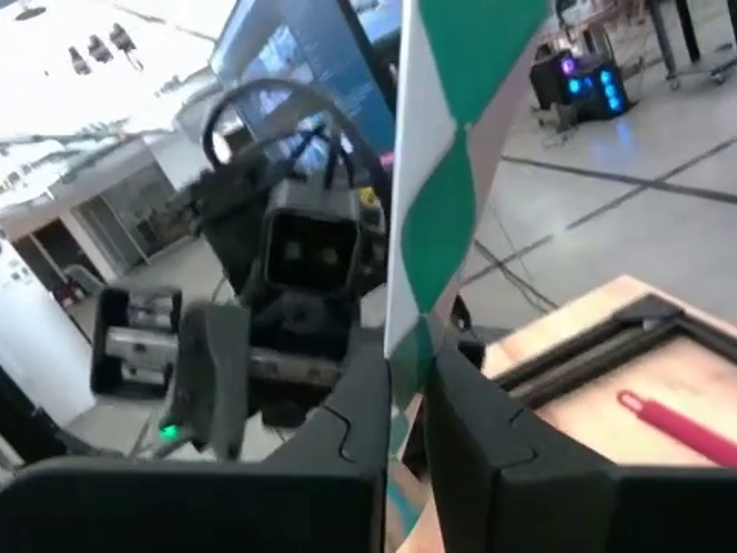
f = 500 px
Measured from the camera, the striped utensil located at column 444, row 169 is 65 millimeters away.
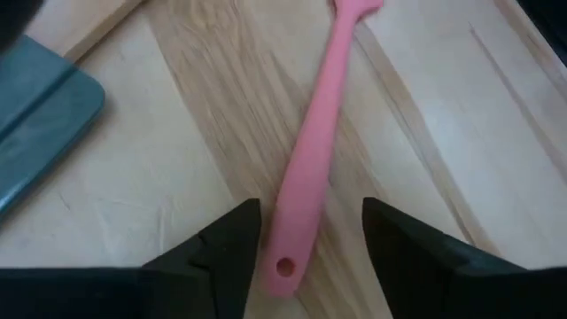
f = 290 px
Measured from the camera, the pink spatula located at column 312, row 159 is 100 millimeters away.
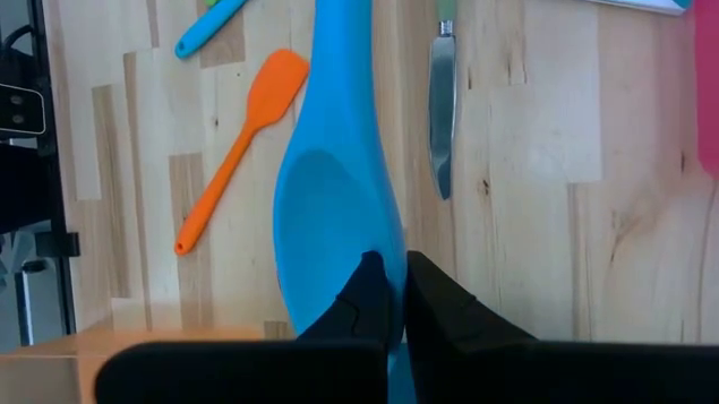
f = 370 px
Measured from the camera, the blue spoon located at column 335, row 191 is 111 millimeters away.
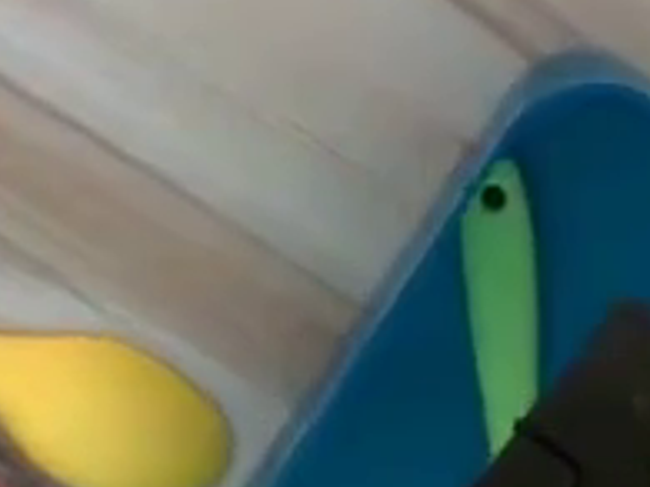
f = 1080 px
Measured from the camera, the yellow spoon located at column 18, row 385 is 298 millimeters away.
